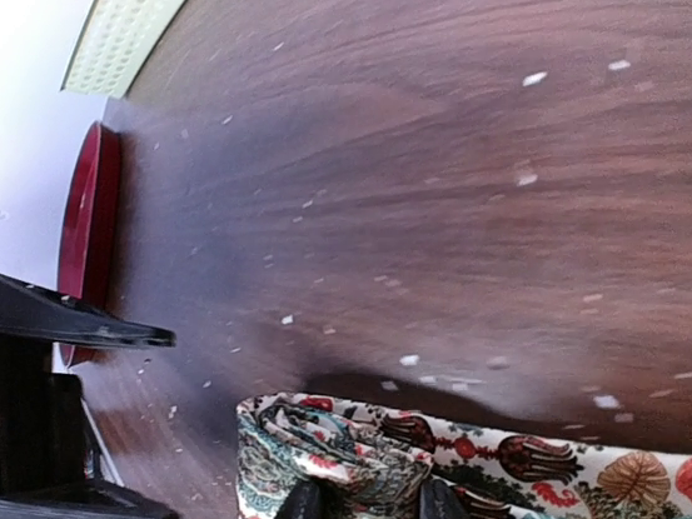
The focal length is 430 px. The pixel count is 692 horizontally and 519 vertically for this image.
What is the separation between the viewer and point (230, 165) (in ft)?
0.641

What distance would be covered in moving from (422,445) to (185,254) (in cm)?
17.3

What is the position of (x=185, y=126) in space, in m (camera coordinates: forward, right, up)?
(0.254, -0.104, 0.086)

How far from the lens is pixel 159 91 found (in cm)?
32.2

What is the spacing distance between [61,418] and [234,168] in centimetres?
14.2

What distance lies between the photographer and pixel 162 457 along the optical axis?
9.16 inches

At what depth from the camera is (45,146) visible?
0.545 meters

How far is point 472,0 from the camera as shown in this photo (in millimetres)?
105

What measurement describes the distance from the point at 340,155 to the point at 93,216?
30.8cm

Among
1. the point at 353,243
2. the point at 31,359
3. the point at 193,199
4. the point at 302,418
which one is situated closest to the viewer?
the point at 302,418

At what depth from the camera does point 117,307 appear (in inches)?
13.13

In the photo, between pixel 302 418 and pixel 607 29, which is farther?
pixel 302 418

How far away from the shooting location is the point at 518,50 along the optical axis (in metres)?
0.094

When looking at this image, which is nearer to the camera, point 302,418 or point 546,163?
point 546,163

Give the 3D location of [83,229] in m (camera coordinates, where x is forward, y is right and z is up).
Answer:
(0.533, -0.379, 0.045)

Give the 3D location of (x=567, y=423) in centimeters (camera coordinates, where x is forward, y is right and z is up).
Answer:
(7.6, 4.6, -3.4)

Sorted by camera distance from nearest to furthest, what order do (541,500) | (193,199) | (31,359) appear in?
(541,500), (31,359), (193,199)

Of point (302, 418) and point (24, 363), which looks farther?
point (24, 363)

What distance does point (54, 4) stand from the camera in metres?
0.511

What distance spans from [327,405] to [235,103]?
15.7 centimetres

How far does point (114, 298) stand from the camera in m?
0.343

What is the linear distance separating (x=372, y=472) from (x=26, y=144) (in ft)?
2.336

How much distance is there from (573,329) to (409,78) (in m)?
0.085
